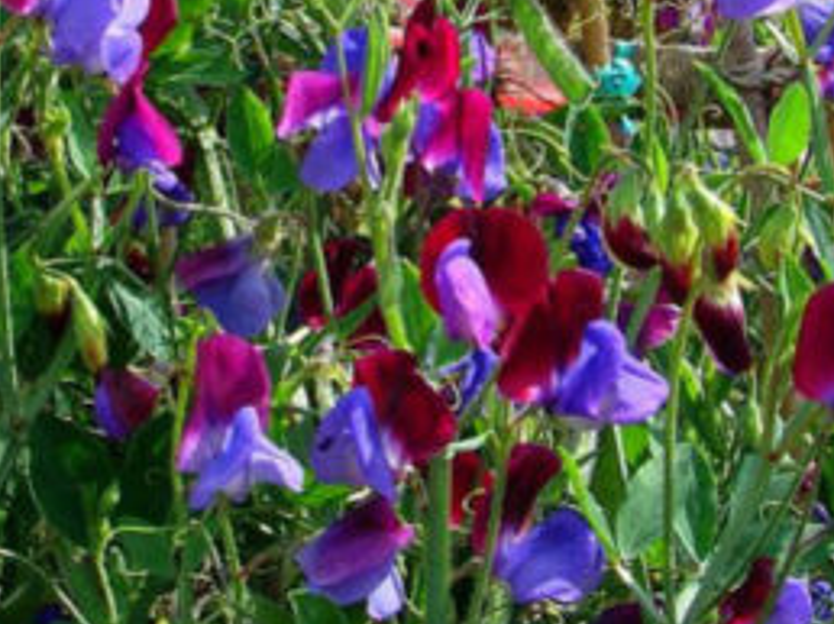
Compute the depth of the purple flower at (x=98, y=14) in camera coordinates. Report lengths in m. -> 0.768 meters
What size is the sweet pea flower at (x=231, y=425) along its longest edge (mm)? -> 35 millimeters
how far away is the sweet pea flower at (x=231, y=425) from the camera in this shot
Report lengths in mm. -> 741 millimeters
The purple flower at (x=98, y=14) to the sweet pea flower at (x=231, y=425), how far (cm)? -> 9.3 centimeters
